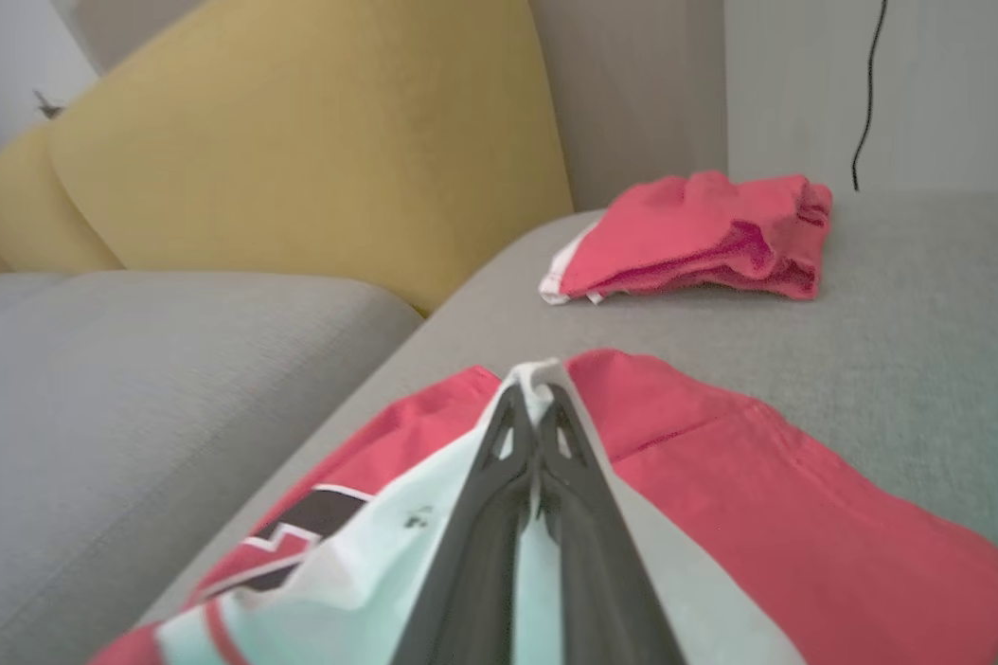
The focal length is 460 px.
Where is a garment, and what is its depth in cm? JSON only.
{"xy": [686, 233], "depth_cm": 26.2}
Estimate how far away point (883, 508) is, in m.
0.151
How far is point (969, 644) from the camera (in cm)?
11.4
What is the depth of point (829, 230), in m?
0.285
